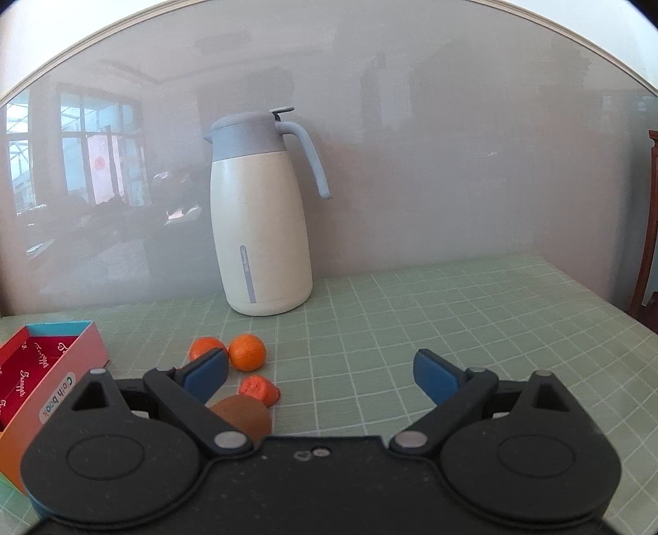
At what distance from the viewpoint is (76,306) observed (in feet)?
1.639

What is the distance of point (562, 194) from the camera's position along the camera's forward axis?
49.6cm

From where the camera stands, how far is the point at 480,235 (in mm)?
513

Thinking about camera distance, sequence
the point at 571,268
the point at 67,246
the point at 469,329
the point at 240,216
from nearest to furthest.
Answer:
the point at 469,329 → the point at 240,216 → the point at 67,246 → the point at 571,268

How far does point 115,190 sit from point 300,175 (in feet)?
1.086

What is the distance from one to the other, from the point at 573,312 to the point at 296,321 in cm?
38.1

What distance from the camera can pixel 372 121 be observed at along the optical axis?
1.423 feet

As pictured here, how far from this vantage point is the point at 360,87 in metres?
0.412

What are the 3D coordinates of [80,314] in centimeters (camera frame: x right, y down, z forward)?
(-45.7, 6.5, 44.3)

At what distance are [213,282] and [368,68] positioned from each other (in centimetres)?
44.1

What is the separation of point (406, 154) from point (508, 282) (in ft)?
0.858

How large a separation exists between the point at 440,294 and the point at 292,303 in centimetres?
20.5

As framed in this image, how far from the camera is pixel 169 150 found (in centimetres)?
42.4

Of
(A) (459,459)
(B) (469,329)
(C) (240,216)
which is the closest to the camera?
(A) (459,459)

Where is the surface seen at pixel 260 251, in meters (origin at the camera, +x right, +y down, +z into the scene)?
(-0.075, -0.034, 0.367)

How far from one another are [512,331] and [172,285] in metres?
0.531

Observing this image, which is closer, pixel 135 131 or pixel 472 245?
pixel 135 131

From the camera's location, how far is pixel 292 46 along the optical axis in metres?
0.379

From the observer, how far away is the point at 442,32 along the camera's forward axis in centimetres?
37.5

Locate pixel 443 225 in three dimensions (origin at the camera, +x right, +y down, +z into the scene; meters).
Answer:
(0.212, -0.095, 0.503)

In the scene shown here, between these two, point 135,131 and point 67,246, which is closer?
point 135,131

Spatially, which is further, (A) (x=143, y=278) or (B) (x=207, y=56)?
(A) (x=143, y=278)

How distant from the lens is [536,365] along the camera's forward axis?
0.800 ft
